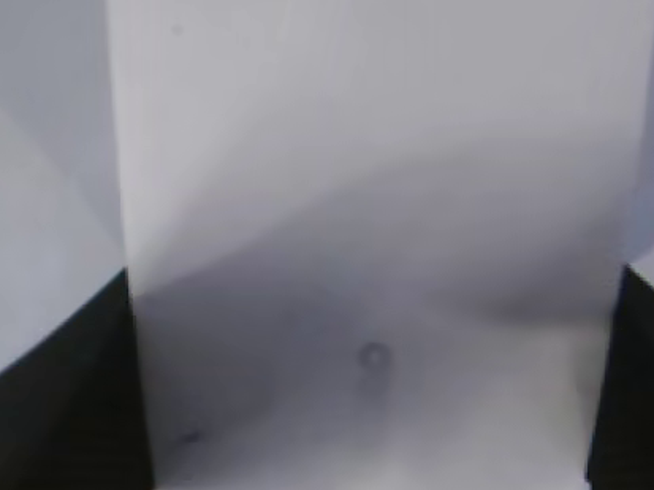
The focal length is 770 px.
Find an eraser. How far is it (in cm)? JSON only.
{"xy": [382, 133], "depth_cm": 8.9}
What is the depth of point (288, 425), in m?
0.103
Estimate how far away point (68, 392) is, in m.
0.080
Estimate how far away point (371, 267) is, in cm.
9.4
